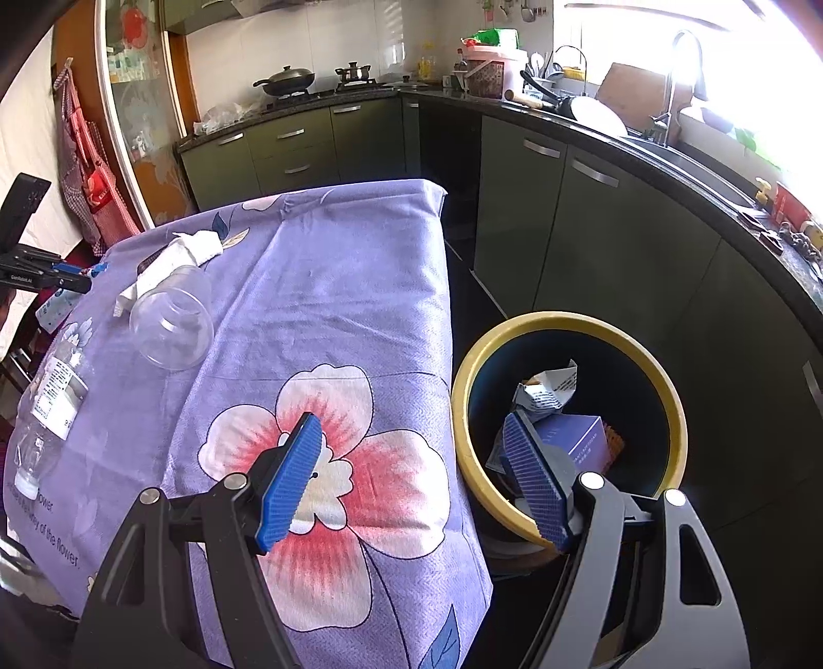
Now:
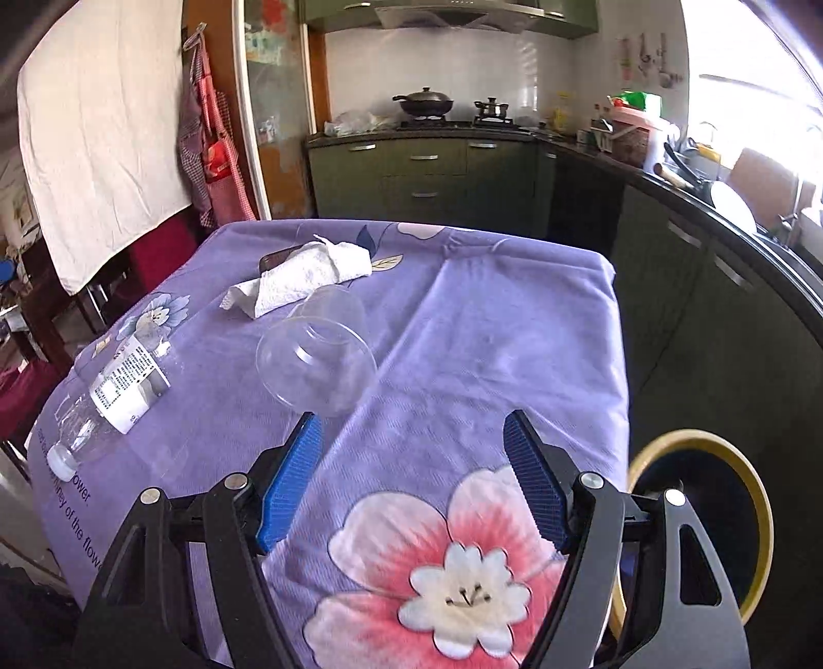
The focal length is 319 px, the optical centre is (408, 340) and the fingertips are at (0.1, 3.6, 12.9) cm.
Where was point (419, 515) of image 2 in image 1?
[255, 418]
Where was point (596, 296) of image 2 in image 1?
[413, 215]
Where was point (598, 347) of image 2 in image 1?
[410, 255]
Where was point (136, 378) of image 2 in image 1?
[61, 386]
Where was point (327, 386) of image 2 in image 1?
[191, 346]
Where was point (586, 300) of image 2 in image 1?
[402, 220]
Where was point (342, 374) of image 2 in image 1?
[199, 333]
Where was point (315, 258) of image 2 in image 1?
[175, 251]
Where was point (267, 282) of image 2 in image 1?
[142, 283]
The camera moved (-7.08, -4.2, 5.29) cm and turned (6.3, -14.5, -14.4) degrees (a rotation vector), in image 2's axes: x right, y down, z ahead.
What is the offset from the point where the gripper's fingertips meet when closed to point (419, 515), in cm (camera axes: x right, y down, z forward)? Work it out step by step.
Same point in image 1: (255, 418)
Lens distortion: too large to triangulate
Depth by eye ≈ 15.5 cm
Right of the camera ≈ 0.6 cm
Down from the camera ≈ 9.5 cm
From the fingertips = (right, down, depth) - fingertips = (0.6, 9.5, 15.5) - (0.1, 3.6, 12.9) = (0.5, 5.9, 2.6) cm
Would the fingertips close on that exact spot? no
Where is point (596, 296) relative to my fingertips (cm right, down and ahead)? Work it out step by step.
Same point in image 1: (413, 215)
Lens distortion: too large to triangulate
Depth by eye ≈ 28.5 cm
Right of the camera ≈ 19.4 cm
Down from the camera ≈ -4.5 cm
From the fingertips = (right, down, depth) - fingertips = (19.4, -4.5, 28.5) - (0.1, 3.6, 12.9) = (19.3, -8.1, 15.6) cm
Would the fingertips close on that exact spot? no
